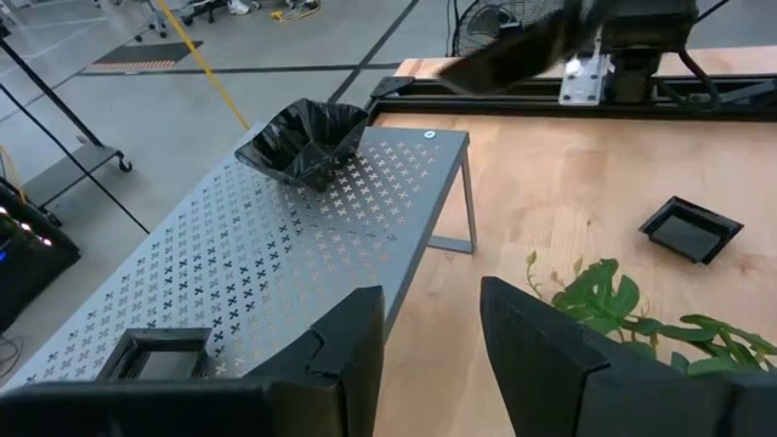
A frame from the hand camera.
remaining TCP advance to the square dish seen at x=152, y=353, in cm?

About 9 centimeters.

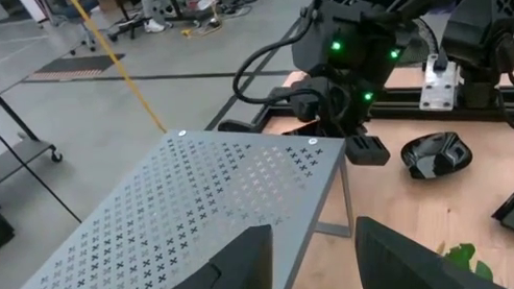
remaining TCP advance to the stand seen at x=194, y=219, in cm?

About 17 centimeters.

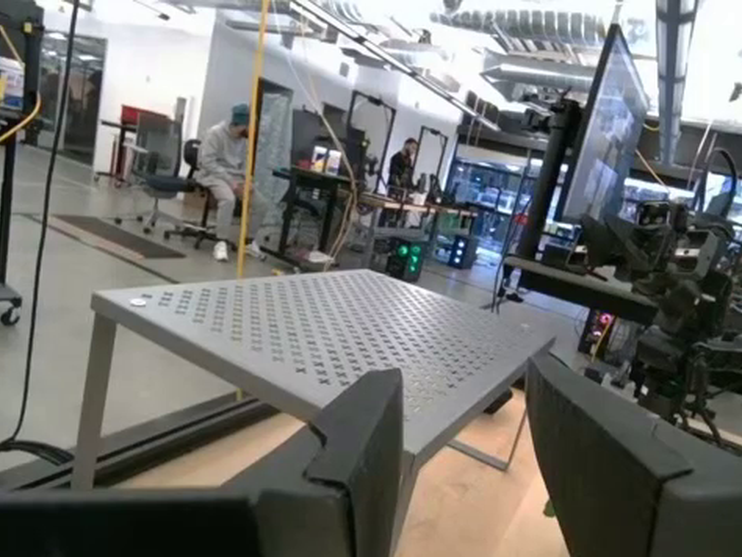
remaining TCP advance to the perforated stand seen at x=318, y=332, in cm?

About 21 centimeters.

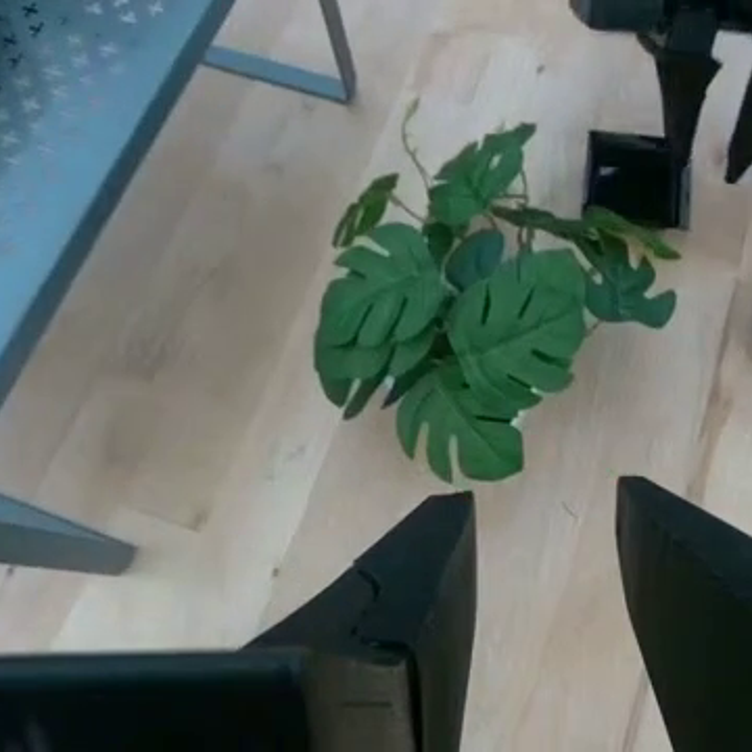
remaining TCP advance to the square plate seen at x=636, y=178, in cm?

About 33 centimeters.

